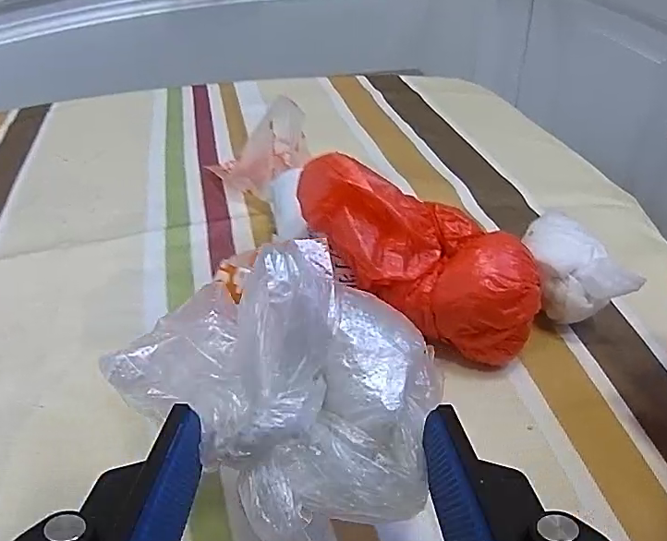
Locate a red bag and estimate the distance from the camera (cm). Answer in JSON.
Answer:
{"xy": [434, 266], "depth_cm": 19.3}

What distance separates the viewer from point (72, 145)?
1.124 feet

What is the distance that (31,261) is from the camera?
24.5cm

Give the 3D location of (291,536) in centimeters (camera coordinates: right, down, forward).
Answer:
(-0.9, 5.8, 11.5)

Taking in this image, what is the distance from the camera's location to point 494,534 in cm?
7.6

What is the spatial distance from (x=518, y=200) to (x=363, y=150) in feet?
0.321

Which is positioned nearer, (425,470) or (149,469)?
(149,469)

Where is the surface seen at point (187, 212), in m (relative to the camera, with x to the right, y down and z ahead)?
(-0.073, -0.029, 0.280)

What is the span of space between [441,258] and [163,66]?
54.6 cm

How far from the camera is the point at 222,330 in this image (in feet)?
0.392

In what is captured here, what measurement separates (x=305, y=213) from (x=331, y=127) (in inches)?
7.10

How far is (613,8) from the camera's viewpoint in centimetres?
57.0

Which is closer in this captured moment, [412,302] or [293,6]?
[412,302]

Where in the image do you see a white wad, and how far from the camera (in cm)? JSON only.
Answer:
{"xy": [573, 266], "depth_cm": 20.6}

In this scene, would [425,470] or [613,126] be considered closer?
[425,470]

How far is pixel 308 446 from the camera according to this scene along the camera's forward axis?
4.50 inches

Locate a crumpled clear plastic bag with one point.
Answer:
[305, 386]

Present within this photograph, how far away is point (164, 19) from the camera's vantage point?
0.594 meters

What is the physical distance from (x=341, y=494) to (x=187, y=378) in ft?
0.135

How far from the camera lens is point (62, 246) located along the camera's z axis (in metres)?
0.255
